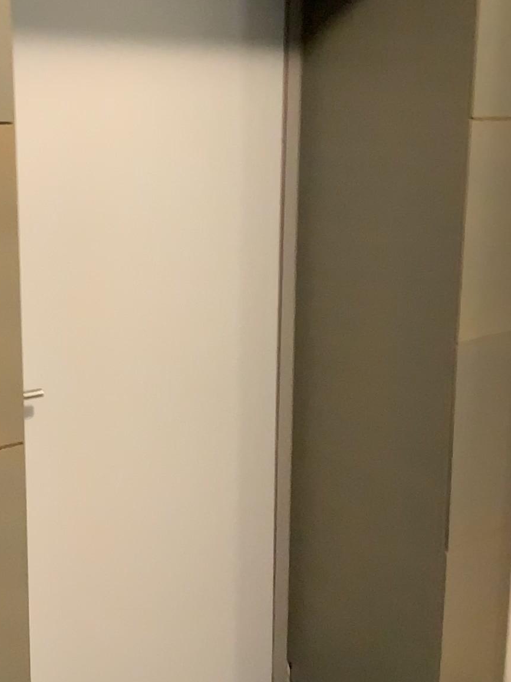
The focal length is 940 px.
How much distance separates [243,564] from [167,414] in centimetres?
53

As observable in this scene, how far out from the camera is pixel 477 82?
2054 mm

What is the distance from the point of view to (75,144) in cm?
198

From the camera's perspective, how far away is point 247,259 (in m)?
2.37

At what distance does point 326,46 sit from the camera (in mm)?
2303

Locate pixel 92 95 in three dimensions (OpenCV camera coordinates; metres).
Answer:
(-0.35, -0.53, 1.98)

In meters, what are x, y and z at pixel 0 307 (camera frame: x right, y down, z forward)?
(-0.39, -0.05, 1.42)

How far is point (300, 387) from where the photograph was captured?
2506mm

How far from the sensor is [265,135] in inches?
91.7

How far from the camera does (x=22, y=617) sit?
155cm

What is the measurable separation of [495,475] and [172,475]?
786 mm

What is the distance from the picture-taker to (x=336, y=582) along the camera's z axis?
256 cm

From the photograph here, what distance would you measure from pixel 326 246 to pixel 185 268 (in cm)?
39

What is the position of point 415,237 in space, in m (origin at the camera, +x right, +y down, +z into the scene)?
(0.37, -0.24, 2.23)

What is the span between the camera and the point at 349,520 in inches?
98.4

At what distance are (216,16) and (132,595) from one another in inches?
55.7
